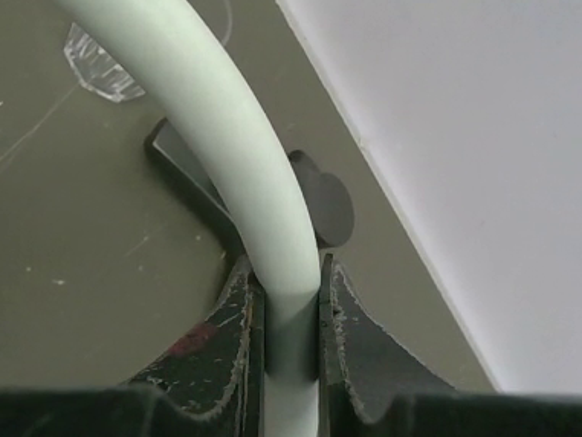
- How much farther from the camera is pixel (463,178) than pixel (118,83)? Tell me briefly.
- Approximately 180 millimeters.
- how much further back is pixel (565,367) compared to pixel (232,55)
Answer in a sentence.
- That's about 117 millimeters.
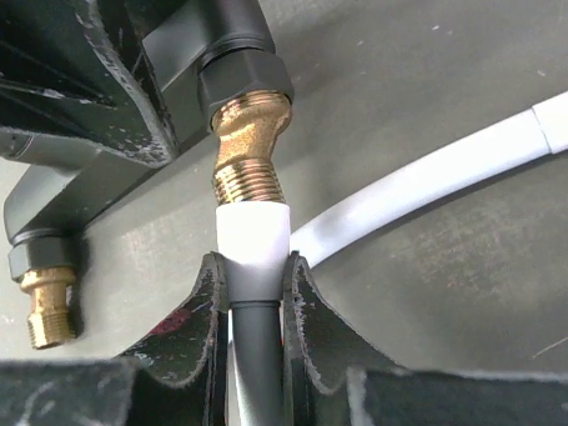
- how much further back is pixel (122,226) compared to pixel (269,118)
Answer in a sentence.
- That's about 86 millimeters.
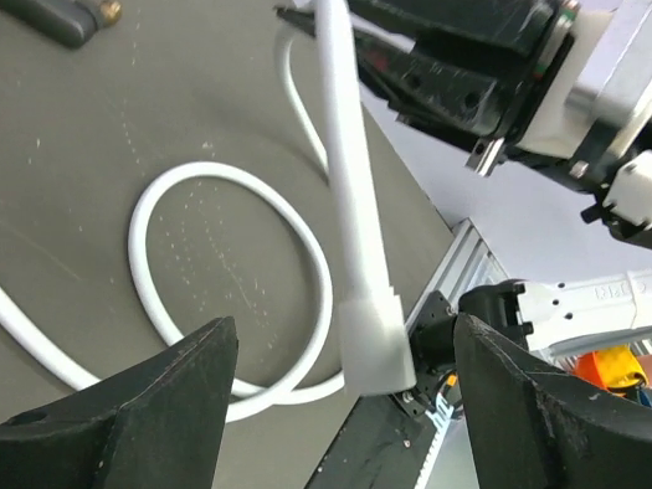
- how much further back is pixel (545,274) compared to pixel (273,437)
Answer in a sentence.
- That's about 412 millimeters.
